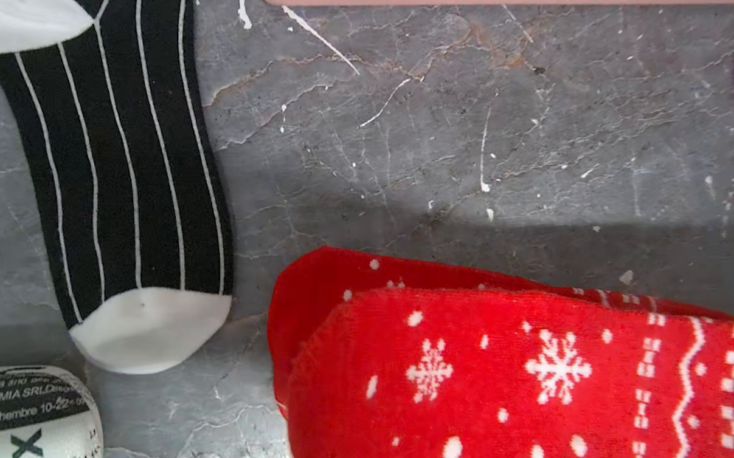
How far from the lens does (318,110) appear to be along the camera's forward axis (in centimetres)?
19.7

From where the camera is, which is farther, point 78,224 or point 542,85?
point 542,85

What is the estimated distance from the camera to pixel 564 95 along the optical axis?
0.733 ft

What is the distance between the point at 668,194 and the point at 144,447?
11.01 inches

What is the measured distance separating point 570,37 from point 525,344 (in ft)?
0.514

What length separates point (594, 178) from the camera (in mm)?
222

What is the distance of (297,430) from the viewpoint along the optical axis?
9.1 centimetres

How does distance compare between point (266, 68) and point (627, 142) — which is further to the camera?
point (627, 142)

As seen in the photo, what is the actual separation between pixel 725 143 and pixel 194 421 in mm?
296

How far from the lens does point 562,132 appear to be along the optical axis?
0.726ft

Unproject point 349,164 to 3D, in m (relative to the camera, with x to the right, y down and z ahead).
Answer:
(-0.009, -0.028, 0.198)

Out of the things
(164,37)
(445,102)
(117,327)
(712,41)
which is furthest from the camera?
(712,41)

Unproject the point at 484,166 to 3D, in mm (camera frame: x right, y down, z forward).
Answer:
(56, -28, 211)

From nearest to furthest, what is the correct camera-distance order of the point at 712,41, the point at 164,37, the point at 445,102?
the point at 164,37, the point at 445,102, the point at 712,41

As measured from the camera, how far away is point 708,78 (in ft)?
0.791

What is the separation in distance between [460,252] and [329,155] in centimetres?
7.6

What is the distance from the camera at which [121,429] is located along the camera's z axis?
16.5cm

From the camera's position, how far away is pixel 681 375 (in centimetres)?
17.2

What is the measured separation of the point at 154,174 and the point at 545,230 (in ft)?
0.614

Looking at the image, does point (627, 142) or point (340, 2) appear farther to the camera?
point (627, 142)

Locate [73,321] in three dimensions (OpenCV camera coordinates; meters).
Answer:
(-0.125, 0.037, 0.158)

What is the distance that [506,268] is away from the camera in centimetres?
20.9

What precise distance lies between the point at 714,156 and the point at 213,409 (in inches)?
10.93
